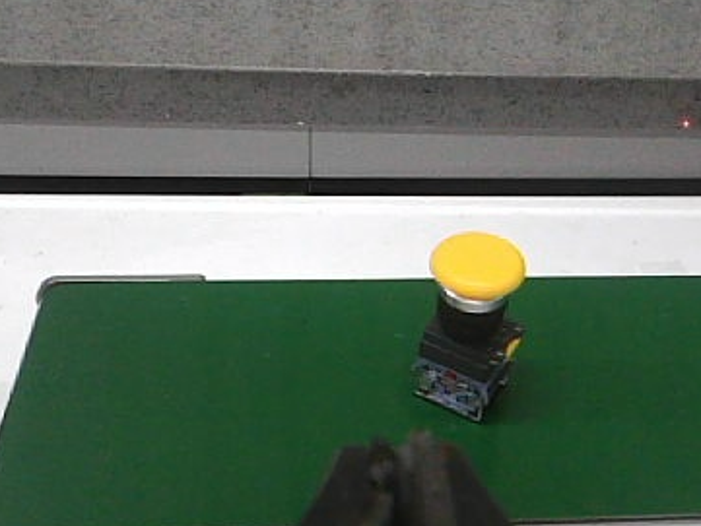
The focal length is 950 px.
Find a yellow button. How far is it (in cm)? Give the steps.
Pixel: (478, 264)
Endpoints: (432, 266), (523, 266)
Size in pixels = 523 - 432 = 91 px
Actual size ≈ 3.6 cm
Distance = focal length × actual size / size in pixels = 950 × 3.6 / 91 = 37.6 cm
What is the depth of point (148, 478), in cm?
37.9
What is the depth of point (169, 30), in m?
0.619
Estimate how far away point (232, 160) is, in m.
0.639
